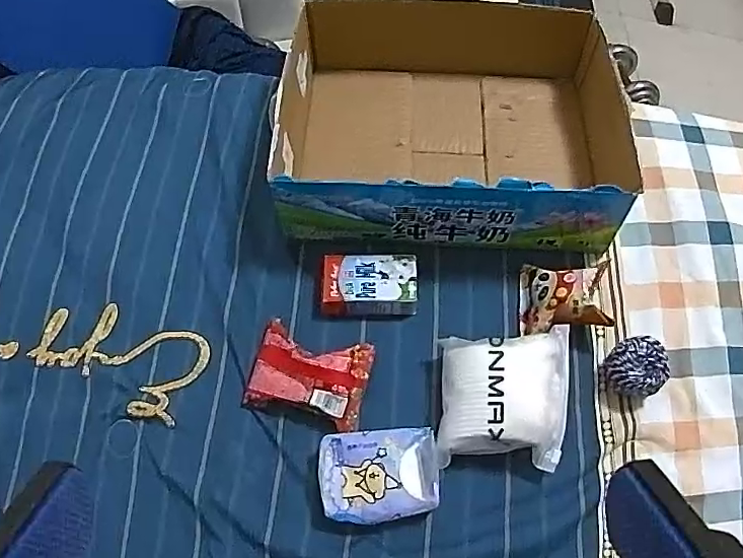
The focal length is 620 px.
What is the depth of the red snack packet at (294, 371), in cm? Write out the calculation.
Physical span: about 9.9 cm
Endpoints: (254, 361), (363, 390)
Apparent span = sqrt((363 - 254)^2 + (390 - 361)^2) = 113 px
Distance from the camera = focal length * physical span / apparent span = 620 * 9.9 / 113 = 54.3 cm
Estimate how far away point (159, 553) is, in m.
0.489
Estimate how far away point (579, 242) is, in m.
0.590
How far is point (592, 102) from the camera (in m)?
0.643
